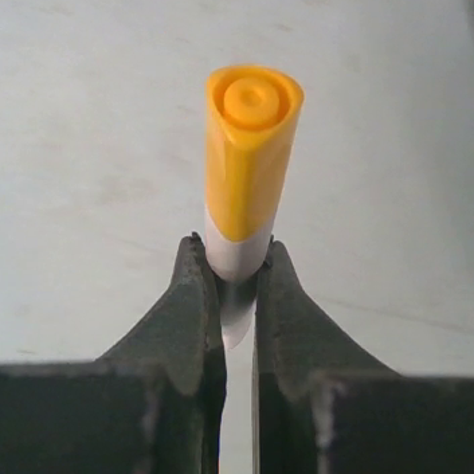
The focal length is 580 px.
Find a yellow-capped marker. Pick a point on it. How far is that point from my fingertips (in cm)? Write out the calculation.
Where the fingertips would meet: pixel (240, 249), depth ≈ 14.9 cm
Yellow-capped marker: pixel (255, 97), depth ≈ 7.1 cm
Ahead = object depth - fingertip depth = 7.1 - 14.9 = -7.8 cm
Right of the fingertips ≈ 0.3 cm
Down from the fingertips ≈ -2.7 cm
Total distance = √(ahead² + right² + down²) = √((-7.8)² + 0.3² + (-2.7)²) = 8.3 cm
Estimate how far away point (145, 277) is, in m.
0.30
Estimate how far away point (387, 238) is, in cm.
29.0
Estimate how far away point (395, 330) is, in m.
0.29
